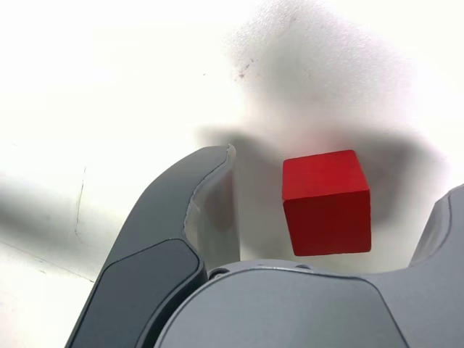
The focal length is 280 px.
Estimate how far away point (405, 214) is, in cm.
17.3
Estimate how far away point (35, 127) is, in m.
0.18
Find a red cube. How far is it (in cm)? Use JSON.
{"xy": [327, 202], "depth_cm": 12.4}
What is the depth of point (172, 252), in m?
0.07
